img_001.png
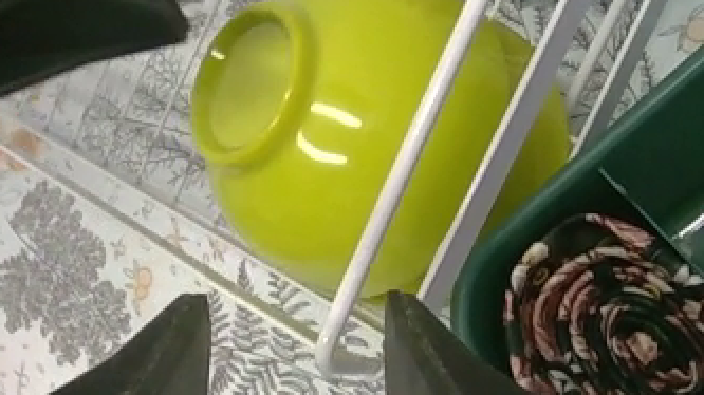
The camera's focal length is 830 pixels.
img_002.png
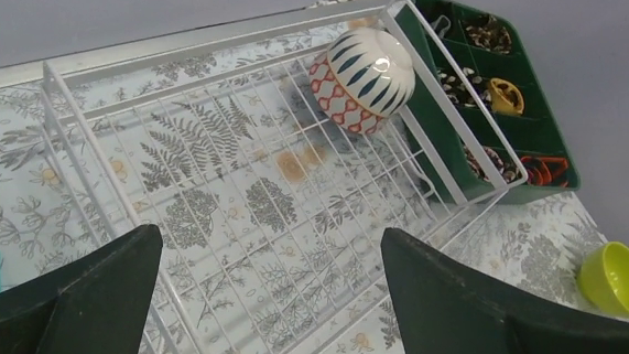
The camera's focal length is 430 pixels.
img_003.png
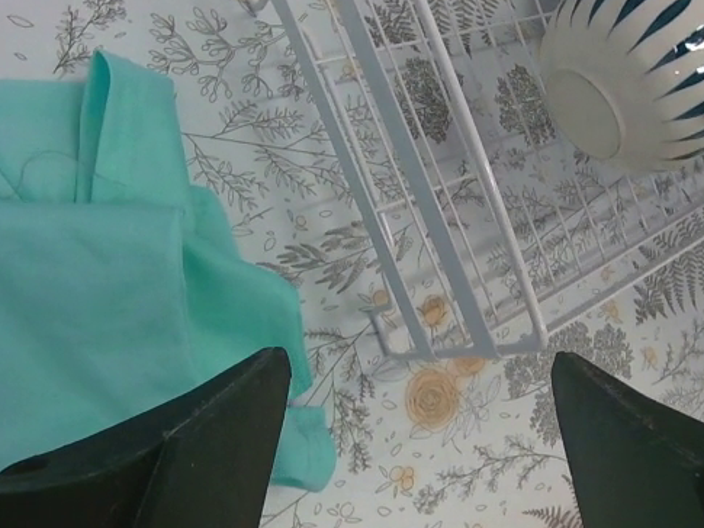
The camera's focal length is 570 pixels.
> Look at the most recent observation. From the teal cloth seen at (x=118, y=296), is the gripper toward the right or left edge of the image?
right
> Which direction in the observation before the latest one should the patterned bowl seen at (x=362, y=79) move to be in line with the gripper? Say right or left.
left
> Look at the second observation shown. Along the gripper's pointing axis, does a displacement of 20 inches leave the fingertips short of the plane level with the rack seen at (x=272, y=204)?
no
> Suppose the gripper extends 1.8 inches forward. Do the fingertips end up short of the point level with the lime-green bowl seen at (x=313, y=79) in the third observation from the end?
yes
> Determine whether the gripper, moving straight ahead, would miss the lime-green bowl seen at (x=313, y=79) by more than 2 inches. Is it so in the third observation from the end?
no
